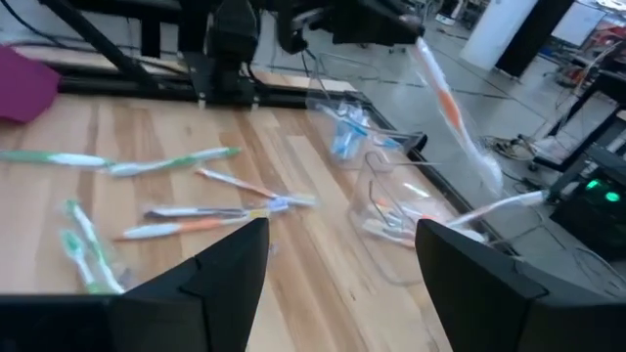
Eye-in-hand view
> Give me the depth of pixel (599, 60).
approx. 2.701 meters
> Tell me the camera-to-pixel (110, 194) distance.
approx. 0.391 meters
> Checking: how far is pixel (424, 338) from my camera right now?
approx. 0.372 meters
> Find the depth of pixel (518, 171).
approx. 2.988 meters
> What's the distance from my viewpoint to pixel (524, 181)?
approx. 2.855 meters
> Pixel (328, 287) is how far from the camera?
approx. 0.386 meters
